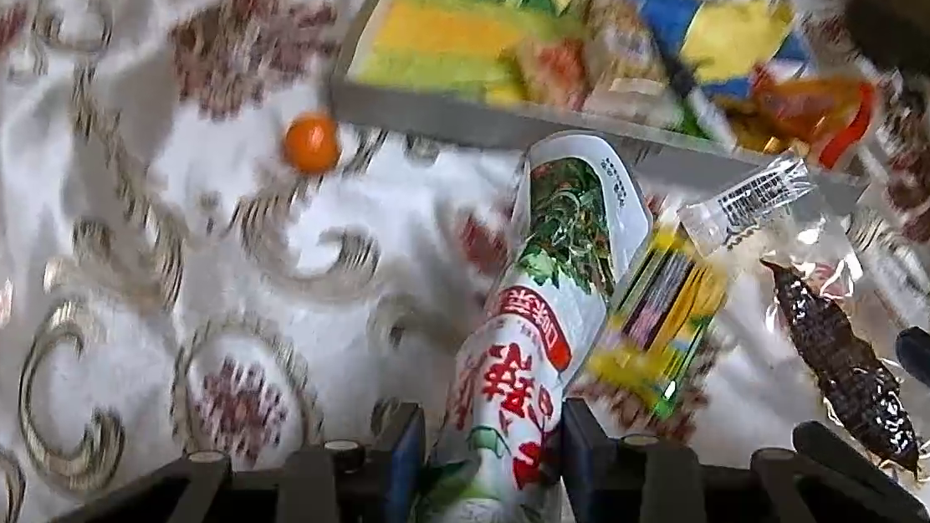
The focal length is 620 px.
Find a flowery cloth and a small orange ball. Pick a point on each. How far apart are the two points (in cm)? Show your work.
Flowery cloth: at (68, 156), depth ≈ 24.0 cm
Small orange ball: at (313, 141), depth ≈ 32.4 cm
Difference across the image ≈ 10.4 cm
Depth difference = 32.4 - 24.0 = 8.4 cm
Total distance = √(difference across the image² + depth difference²) = √(10.4² + 8.4²) = 13.4 cm
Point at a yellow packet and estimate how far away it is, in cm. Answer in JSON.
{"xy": [662, 323], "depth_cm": 30.1}
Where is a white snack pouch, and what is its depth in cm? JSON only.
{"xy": [554, 306], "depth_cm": 14.6}
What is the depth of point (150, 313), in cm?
22.9
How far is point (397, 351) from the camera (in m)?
0.254
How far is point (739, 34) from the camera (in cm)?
51.3
